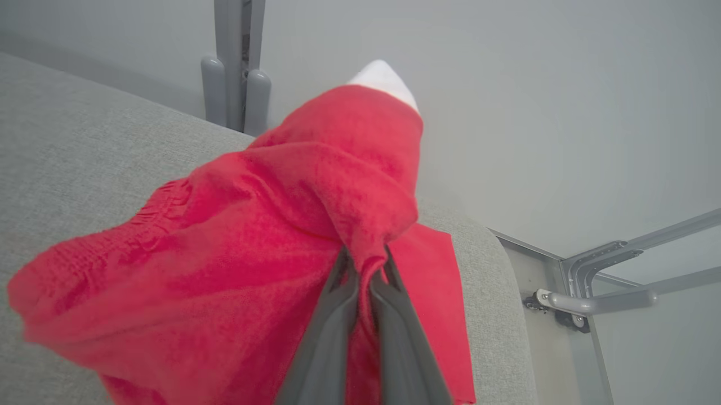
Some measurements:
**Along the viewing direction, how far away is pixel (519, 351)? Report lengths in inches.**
10.3 in.

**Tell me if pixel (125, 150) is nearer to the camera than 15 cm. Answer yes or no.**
No.

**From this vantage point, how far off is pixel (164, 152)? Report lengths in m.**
0.223 m.

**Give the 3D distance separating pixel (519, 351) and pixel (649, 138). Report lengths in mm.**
456 mm.

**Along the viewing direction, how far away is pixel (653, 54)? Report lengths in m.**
0.337 m.

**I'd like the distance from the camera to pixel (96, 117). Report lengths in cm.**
21.5 cm.

